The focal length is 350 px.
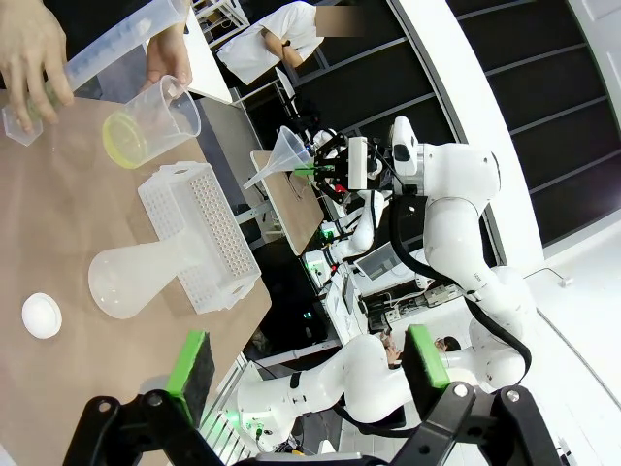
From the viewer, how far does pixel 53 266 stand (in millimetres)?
367

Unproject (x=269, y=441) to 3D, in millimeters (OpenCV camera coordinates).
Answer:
(-102, 529, 815)

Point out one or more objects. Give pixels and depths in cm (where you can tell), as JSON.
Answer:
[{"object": "frosted conical flask", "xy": [136, 276]}, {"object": "clear beaker", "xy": [155, 122]}, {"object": "small white round cap", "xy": [41, 315], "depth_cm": 31.7}, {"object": "translucent funnel", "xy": [281, 155], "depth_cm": 64.7}]

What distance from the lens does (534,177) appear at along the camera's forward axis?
4.032 metres

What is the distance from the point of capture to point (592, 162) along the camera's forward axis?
12.459 feet

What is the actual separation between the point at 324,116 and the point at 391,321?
279.3 centimetres

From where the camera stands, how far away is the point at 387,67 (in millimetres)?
4036

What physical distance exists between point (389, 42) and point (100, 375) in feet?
15.304

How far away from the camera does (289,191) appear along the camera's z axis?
213.3 centimetres

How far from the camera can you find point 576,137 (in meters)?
3.752

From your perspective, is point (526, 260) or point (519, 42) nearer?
point (519, 42)

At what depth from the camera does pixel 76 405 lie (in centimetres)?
31.7

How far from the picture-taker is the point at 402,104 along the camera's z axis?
4.145 meters

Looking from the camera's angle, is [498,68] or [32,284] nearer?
[32,284]

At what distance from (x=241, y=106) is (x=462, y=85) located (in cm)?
293.6

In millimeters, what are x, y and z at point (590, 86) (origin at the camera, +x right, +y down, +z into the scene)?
(4015, -2172, 3469)

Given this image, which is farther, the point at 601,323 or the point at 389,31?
the point at 389,31

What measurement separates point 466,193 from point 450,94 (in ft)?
13.344
